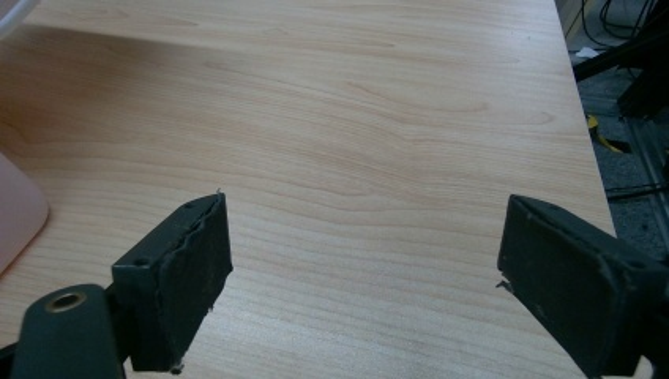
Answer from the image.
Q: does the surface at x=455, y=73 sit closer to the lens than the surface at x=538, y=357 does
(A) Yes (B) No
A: B
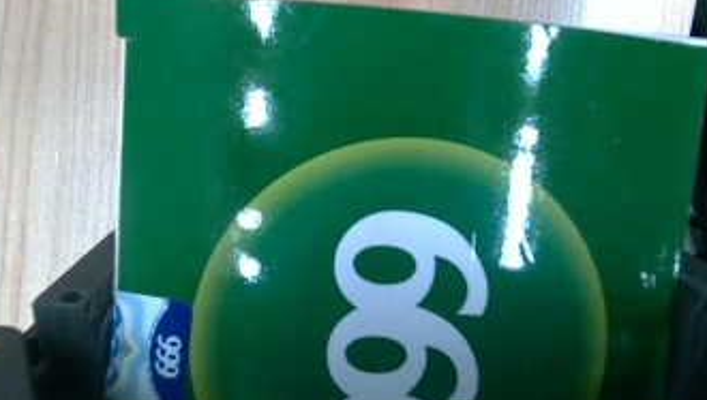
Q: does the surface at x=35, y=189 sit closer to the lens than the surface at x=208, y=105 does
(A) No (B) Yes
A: A
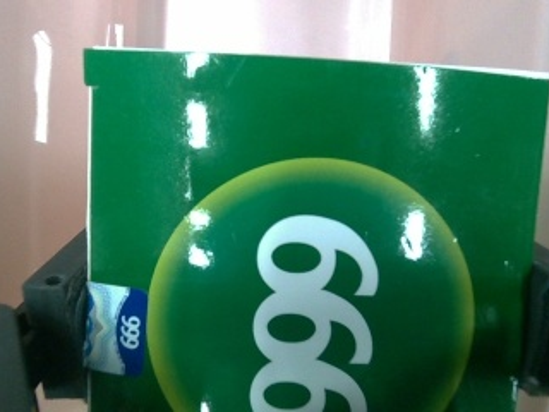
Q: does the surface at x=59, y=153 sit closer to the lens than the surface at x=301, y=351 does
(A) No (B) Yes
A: A
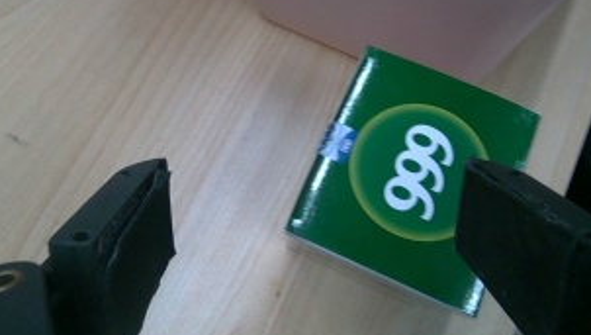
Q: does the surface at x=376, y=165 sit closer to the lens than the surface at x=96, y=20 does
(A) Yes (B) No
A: A
